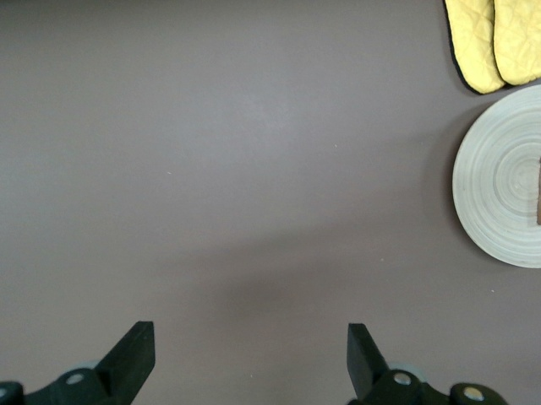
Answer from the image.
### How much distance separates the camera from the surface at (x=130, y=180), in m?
About 0.54 m from the camera.

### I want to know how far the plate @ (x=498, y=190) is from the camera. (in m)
0.54 m.

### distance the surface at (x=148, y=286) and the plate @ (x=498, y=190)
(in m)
I'd say 0.62 m.

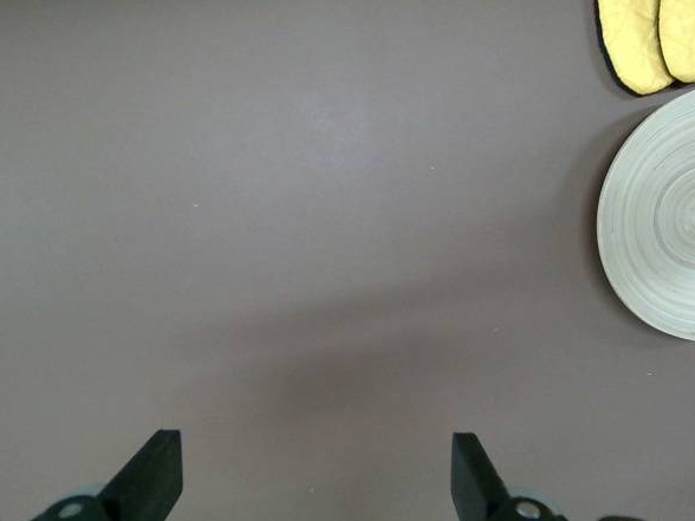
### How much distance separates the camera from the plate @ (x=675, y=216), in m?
About 0.54 m from the camera.

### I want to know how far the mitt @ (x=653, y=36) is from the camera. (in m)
0.51 m.

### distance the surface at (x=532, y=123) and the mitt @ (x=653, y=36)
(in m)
I'd say 0.16 m.

